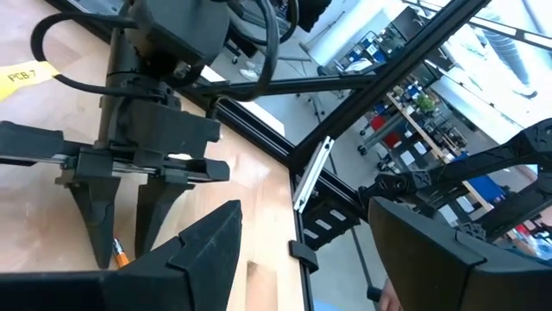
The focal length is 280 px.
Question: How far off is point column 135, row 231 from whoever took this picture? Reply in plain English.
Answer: Looks like 25.1 centimetres.

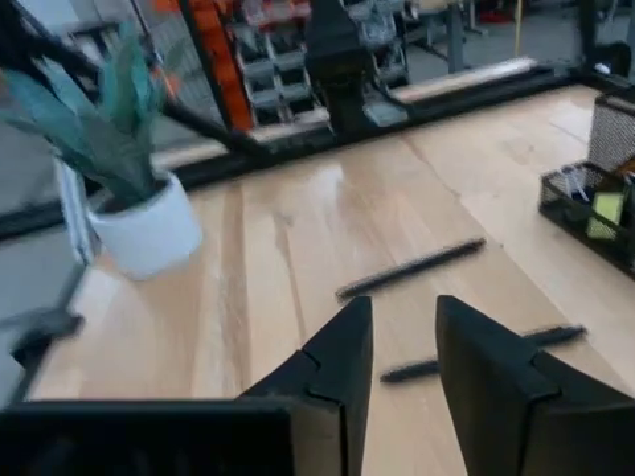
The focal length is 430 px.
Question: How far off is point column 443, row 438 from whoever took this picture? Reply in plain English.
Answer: Looks like 25.0 centimetres.

